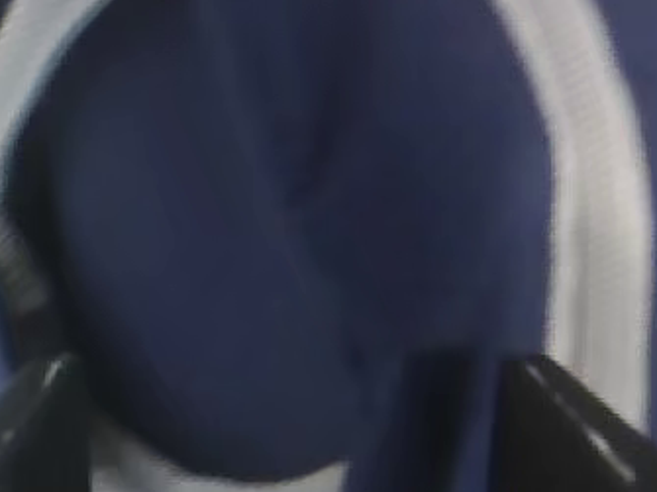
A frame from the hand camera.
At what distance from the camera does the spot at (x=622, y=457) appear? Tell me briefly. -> The range from the camera to the spot at (x=622, y=457) is 9.4 cm.
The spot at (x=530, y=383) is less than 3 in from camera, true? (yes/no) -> No.
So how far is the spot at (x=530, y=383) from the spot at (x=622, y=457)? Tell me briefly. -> As the crow flies, the spot at (x=530, y=383) to the spot at (x=622, y=457) is 1.7 cm.
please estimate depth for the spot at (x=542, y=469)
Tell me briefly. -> The spot at (x=542, y=469) lies at roughly 10.5 cm from the camera.
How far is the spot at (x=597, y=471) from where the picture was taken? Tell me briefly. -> The camera is separated from the spot at (x=597, y=471) by 9.3 cm.
